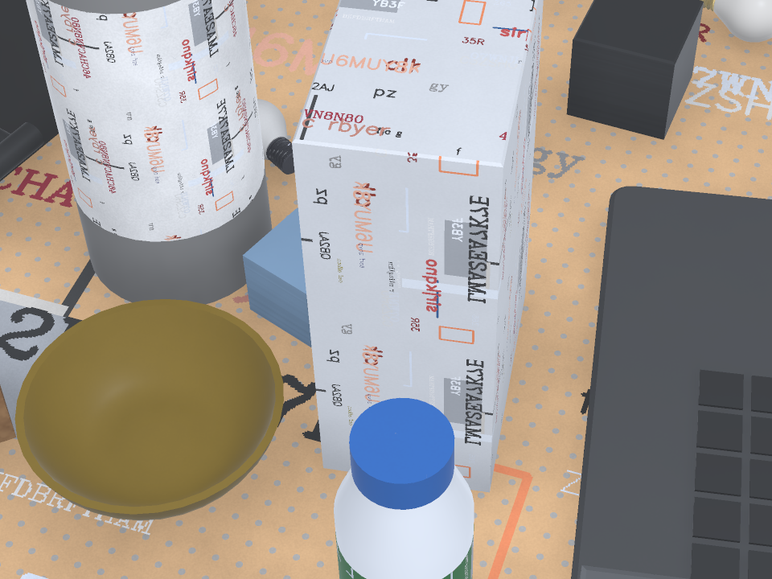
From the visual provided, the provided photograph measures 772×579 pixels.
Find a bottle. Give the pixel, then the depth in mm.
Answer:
(404, 498), 447 mm

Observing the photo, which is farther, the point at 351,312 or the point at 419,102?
the point at 351,312

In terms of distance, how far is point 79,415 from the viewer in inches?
23.27

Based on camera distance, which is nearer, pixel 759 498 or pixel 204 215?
pixel 759 498

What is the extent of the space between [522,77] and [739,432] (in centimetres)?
17.3

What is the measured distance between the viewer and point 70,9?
0.53m

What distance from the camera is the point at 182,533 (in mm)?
566

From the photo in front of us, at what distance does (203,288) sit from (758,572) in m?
0.24

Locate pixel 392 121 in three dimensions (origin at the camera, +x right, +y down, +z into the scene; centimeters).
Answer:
(0.2, -4.9, 46.2)

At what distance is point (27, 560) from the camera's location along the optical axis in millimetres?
561

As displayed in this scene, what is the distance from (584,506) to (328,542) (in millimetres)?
91

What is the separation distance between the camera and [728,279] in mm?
623

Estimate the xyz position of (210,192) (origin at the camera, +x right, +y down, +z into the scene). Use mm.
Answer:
(-66, -36, 594)

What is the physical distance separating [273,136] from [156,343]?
116 mm

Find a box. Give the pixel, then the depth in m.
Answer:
[419, 213], 0.471 m

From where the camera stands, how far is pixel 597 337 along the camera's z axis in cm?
60.7

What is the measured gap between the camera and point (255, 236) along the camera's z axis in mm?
633

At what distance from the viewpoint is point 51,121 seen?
68.2 centimetres
